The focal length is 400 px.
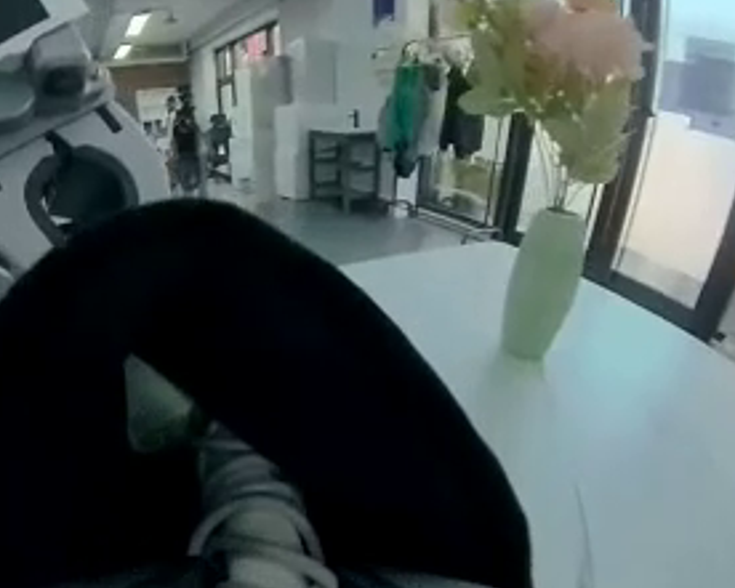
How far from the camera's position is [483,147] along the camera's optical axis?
3.325m

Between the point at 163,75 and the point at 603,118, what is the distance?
20.668 ft

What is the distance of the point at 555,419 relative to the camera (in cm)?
28.8

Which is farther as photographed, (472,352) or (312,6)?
(312,6)

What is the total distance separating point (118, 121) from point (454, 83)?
3.264 m

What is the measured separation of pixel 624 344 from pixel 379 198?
3713mm

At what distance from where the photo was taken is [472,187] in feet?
11.601

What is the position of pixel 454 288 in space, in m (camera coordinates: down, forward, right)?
(-0.007, 0.484, 0.102)

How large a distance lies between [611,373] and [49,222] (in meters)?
0.431

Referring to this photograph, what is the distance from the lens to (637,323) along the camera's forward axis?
456 mm

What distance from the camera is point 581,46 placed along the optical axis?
25.9cm

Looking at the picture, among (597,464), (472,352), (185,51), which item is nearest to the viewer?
(597,464)

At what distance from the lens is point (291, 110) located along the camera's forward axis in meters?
4.118

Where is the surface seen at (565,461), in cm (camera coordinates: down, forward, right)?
(10.6, 25.0, 13.6)

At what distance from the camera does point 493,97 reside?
11.75 inches

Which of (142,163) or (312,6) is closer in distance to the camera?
(142,163)

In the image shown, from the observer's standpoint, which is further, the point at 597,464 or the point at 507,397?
the point at 507,397

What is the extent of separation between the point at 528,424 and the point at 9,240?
0.325 meters

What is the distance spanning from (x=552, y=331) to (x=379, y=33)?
396.8 cm

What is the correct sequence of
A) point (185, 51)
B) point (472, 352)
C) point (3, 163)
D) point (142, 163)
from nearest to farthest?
1. point (3, 163)
2. point (142, 163)
3. point (472, 352)
4. point (185, 51)

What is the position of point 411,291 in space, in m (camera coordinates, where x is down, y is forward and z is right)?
(-0.004, 0.464, 0.050)

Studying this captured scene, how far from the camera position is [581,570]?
0.582 ft

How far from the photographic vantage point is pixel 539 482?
0.231 metres
